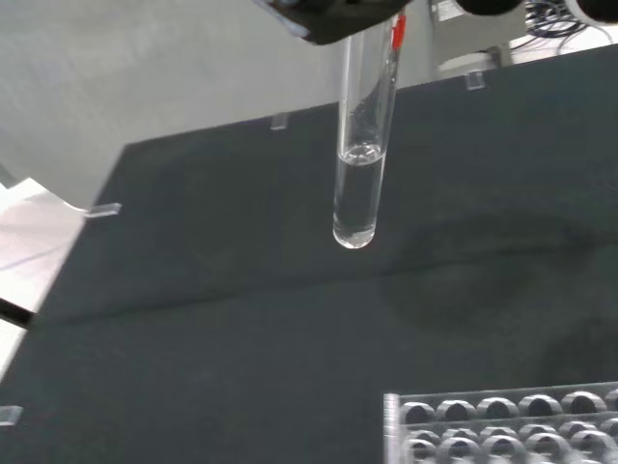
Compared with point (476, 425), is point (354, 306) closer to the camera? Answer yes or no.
no
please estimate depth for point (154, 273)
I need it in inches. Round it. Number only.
25
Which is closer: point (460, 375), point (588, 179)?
point (460, 375)
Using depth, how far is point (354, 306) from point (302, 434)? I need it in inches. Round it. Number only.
5
